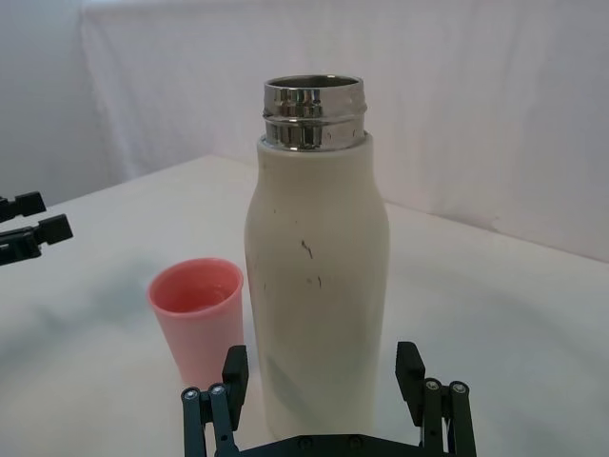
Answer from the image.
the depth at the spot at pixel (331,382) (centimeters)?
18.7 cm.
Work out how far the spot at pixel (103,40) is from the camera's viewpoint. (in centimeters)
85.7 cm.
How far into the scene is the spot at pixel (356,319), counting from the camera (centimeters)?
17.2 cm.
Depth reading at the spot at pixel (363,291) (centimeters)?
16.7 cm.
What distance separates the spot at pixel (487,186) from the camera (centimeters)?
46.2 cm.
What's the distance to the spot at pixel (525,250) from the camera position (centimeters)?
44.4 cm.
